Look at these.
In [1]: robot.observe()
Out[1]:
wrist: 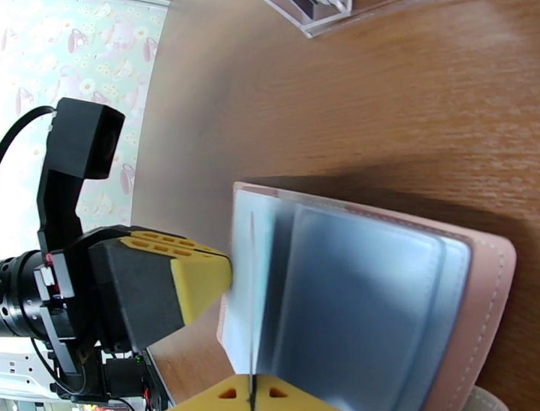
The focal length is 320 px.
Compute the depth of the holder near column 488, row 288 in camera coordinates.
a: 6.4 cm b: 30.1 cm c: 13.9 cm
a
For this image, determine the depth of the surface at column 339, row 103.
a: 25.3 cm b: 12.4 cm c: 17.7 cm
b
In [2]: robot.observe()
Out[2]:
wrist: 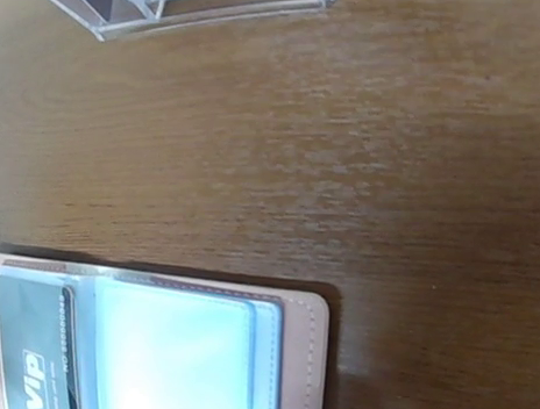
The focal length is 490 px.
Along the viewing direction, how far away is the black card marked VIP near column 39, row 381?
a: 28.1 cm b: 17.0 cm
b
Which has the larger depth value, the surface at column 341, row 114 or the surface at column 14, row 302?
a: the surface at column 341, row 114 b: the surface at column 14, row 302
b
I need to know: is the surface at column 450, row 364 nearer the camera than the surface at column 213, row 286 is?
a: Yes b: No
a
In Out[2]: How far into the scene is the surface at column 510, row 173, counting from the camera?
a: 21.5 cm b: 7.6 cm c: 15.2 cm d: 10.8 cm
d
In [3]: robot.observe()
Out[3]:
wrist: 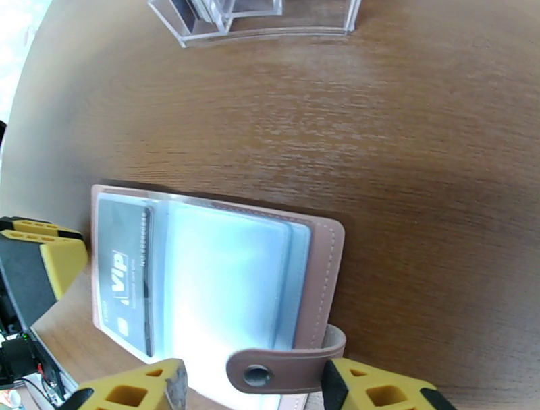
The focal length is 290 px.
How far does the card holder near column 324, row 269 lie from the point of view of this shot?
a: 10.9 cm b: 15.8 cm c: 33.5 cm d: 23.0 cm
a
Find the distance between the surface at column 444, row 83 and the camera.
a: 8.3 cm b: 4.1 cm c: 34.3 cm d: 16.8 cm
a
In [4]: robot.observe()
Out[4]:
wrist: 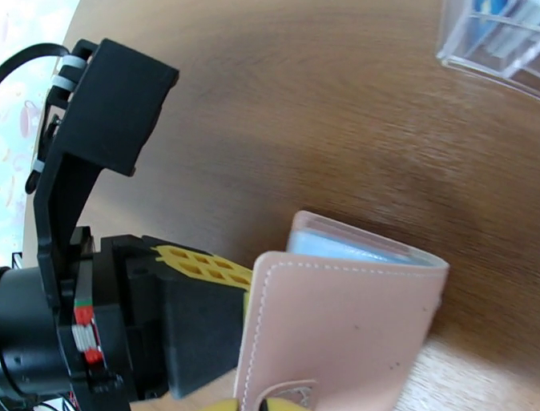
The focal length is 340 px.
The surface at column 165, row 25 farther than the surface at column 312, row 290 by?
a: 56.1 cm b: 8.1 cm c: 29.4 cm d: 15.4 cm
d
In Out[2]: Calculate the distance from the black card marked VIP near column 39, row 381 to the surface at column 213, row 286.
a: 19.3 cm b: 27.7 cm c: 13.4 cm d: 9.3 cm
d
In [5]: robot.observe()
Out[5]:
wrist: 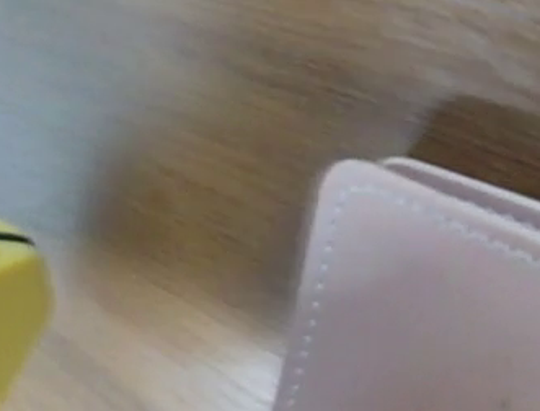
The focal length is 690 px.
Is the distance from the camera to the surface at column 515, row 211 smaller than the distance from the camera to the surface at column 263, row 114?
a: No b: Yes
b
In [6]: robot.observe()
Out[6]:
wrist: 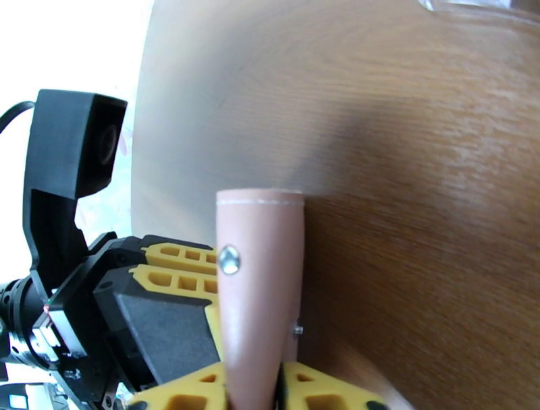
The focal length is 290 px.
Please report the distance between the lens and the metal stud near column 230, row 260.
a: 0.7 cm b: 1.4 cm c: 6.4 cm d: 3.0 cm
c
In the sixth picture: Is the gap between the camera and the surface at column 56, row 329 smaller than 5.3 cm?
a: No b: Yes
a
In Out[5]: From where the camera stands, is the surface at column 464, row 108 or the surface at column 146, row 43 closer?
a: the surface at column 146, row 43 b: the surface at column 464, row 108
b
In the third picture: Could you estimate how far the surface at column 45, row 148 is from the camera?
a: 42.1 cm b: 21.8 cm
b
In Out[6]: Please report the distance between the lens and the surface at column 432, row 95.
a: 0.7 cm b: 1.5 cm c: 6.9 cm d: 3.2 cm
c
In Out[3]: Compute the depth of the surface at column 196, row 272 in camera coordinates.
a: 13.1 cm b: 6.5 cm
a
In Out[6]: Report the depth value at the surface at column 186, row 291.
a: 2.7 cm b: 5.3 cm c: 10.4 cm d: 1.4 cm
c
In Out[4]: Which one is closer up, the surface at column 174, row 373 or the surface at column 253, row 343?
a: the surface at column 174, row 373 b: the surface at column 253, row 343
b
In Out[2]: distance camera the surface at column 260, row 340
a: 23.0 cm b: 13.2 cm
b
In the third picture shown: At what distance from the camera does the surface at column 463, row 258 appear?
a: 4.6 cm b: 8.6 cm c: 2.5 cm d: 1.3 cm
b
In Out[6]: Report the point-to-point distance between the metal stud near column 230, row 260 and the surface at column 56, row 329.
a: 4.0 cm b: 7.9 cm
b
